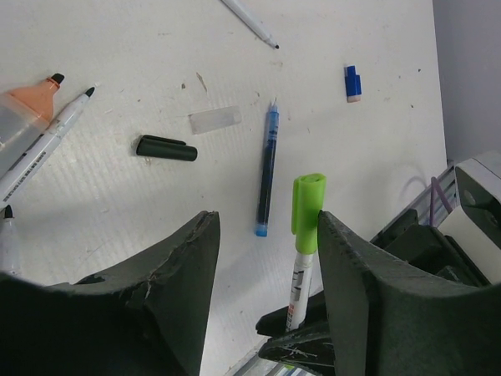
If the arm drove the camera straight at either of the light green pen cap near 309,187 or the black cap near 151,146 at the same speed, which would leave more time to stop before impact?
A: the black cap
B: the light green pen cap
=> A
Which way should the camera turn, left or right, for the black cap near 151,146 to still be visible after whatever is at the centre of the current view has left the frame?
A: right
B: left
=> B
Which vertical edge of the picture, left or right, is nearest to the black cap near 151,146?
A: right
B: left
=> B
